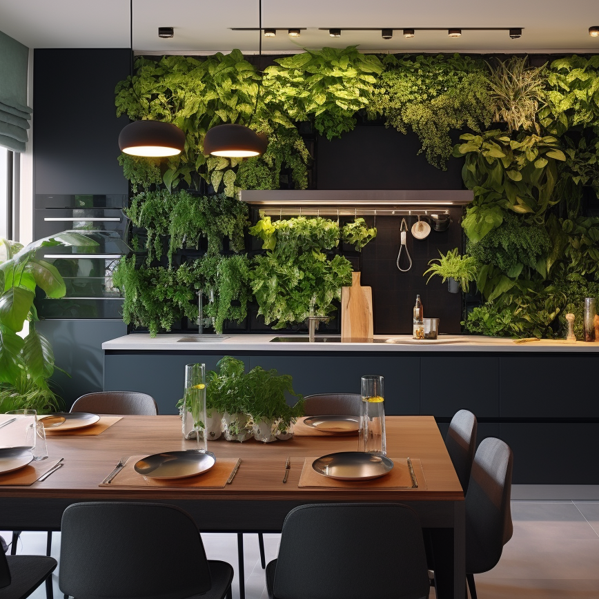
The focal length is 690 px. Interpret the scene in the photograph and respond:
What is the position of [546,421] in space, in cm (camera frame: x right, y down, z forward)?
(161, 80, 452)

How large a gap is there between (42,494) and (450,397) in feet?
9.76

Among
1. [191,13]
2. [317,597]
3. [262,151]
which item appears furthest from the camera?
[191,13]

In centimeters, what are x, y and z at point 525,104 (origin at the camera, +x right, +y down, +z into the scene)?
(161, -139, 488)

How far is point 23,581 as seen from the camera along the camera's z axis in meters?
2.34

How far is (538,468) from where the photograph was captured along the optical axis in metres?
4.49

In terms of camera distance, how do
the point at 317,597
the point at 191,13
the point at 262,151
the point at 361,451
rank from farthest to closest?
the point at 191,13 → the point at 262,151 → the point at 361,451 → the point at 317,597

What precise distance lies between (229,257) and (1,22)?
7.12 feet

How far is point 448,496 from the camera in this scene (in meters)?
2.11

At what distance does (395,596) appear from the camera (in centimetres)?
195

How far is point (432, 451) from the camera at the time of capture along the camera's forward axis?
258 centimetres

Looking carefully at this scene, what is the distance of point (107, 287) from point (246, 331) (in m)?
1.08

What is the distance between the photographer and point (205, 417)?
2.65 meters

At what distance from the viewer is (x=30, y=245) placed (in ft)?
15.4

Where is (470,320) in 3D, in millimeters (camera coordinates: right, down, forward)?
(1261, 155, 5095)

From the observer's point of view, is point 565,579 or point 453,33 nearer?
point 565,579

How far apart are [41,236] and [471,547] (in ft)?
12.6

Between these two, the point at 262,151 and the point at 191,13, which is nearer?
the point at 262,151

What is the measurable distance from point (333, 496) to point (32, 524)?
38.3 inches

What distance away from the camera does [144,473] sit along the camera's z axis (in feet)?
7.45

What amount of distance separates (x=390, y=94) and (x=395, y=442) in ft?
9.97

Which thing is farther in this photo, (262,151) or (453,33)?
(453,33)

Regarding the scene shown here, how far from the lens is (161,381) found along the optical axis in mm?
4654
